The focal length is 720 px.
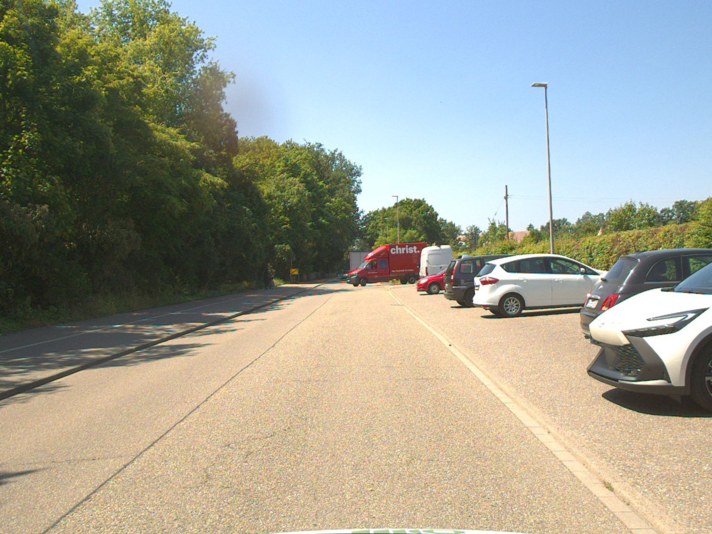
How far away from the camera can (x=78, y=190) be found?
26.0 m

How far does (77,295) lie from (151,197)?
8.95 meters

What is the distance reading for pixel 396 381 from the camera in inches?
377

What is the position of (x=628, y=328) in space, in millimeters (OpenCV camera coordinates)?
(2735, 589, 7159)

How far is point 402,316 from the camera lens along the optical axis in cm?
2251

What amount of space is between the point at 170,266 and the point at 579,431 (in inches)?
1389

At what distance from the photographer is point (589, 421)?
6844mm

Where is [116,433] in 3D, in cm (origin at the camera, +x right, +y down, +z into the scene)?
(-227, 150, 687)

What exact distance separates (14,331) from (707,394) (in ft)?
58.1

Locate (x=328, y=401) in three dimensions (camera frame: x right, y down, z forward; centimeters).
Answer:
(-31, 145, 815)

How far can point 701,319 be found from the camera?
6804 mm

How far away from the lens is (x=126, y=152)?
3129 centimetres

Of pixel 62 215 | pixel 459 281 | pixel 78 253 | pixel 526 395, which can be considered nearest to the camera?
pixel 526 395

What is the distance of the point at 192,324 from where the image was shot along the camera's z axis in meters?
21.9

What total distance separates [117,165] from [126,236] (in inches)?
121

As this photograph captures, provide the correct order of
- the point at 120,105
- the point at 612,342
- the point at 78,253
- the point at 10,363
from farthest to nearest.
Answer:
the point at 120,105 → the point at 78,253 → the point at 10,363 → the point at 612,342

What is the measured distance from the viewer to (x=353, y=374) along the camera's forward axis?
33.3 feet

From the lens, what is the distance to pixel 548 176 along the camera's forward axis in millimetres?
29547

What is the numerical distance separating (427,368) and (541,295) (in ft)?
31.5

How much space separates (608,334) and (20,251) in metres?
20.4

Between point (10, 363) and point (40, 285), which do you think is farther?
point (40, 285)

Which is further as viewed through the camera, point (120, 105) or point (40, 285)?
point (120, 105)

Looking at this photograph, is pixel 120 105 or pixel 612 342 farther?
pixel 120 105
